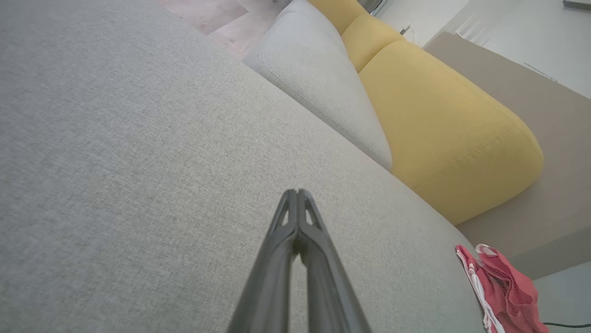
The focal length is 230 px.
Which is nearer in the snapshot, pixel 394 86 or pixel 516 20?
pixel 394 86

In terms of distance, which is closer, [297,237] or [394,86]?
[297,237]

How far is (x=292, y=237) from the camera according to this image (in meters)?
0.076

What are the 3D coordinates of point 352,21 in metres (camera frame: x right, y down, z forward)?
(0.614, -1.653, 2.358)

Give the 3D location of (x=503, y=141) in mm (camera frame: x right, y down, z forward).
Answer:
(570, -96, 596)

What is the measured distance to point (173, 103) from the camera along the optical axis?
21.9 centimetres

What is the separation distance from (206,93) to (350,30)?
2483 millimetres

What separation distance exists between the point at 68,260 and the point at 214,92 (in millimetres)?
217

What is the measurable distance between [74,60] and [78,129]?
0.267 feet

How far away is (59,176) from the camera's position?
0.429 feet

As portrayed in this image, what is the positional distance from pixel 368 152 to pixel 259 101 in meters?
0.454

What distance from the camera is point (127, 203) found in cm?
14.6

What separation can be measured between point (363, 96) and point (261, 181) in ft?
2.672

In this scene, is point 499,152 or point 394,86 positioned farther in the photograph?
point 394,86

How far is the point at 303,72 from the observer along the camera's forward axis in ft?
2.050

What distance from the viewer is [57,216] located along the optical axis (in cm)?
12.1

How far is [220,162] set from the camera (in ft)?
0.690

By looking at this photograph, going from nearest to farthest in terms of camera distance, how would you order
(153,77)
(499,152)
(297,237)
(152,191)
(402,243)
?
(297,237)
(152,191)
(153,77)
(402,243)
(499,152)

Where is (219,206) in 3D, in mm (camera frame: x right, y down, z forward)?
(-62, 25, 185)

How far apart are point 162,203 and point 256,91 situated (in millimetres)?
242

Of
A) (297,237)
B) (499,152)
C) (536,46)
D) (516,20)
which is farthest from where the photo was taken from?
(516,20)

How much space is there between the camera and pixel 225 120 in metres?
0.250

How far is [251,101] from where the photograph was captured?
1.024 feet
